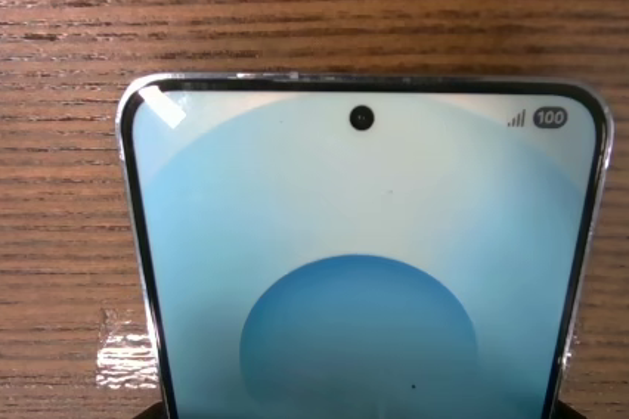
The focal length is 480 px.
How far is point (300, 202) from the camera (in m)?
0.067
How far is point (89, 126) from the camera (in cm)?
7.5
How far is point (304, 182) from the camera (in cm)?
6.6
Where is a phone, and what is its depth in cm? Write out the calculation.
Position in the image: (365, 207)
Opposite edges: (145, 298), (576, 298)
Size in pixels = 576 − 145 = 431 px
True size ≈ 6.6 cm
Distance = focal length × true size ÷ size in pixels = 480 × 6.6 ÷ 431 = 7.4 cm
